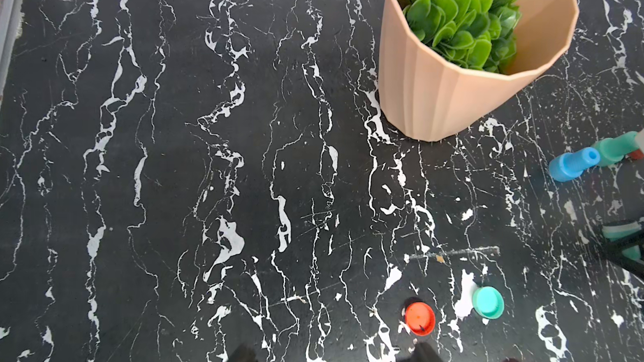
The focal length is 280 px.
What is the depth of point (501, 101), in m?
0.21
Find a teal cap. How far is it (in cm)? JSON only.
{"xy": [488, 301], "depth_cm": 25.5}
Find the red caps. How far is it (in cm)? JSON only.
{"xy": [419, 319], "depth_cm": 25.1}
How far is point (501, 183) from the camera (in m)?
0.29
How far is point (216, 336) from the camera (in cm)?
24.2
